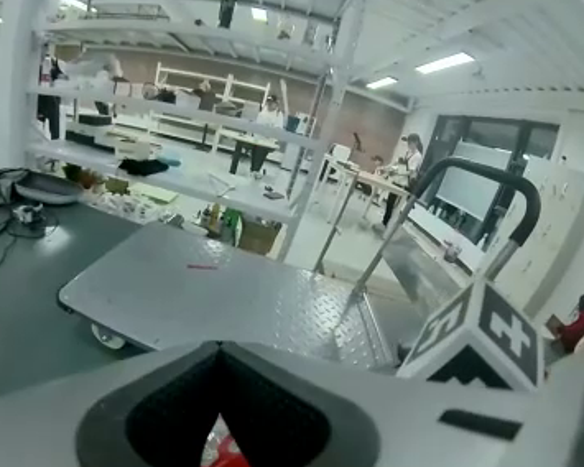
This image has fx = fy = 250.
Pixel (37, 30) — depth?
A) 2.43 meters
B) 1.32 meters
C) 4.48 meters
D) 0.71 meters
D) 0.71 meters
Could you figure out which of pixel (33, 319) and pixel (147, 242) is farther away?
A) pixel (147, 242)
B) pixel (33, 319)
A) pixel (147, 242)
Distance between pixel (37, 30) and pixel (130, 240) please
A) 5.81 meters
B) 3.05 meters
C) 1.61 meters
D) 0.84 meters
C) 1.61 meters
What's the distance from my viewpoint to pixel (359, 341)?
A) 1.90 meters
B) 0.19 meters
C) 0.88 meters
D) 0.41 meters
C) 0.88 meters
